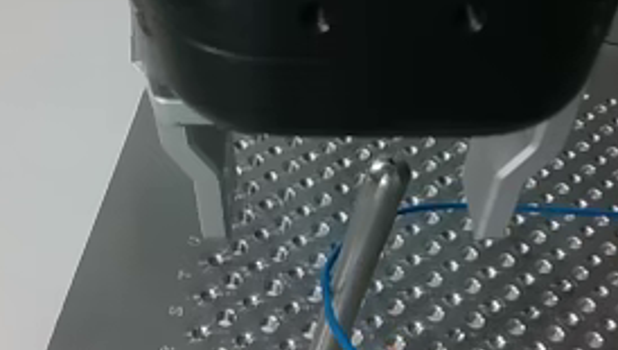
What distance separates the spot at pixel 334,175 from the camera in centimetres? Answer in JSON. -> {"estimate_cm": 38.6}
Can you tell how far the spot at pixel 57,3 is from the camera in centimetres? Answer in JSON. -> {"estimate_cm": 48.8}
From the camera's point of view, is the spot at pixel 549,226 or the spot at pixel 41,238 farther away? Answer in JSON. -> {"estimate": "spot at pixel 549,226"}
